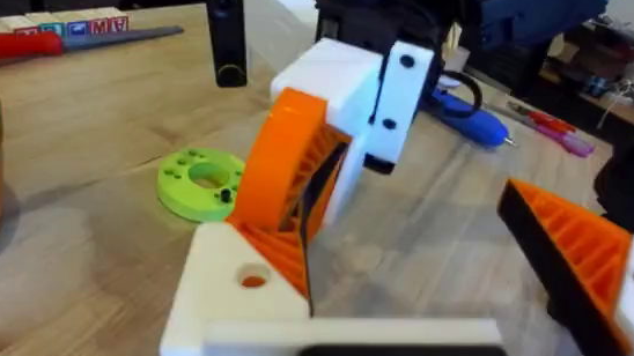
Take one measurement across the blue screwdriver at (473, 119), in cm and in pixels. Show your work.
Real size ≈ 4.3 cm
Edge pixels: (465, 135), (479, 110)
Size in the image = sqrt((479 - 465)^2 + (135 - 110)^2) = 29 px
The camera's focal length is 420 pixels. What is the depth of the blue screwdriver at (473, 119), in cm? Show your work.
Distance = focal length * real size / size in the image = 420 * 4.3 / 29 = 62.3 cm
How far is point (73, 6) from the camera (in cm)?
245.6
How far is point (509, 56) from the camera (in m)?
1.586
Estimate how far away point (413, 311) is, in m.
0.355
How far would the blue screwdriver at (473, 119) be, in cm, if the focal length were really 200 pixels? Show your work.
Distance = focal length * real size / size in the image = 200 * 4.3 / 29 = 29.7 cm
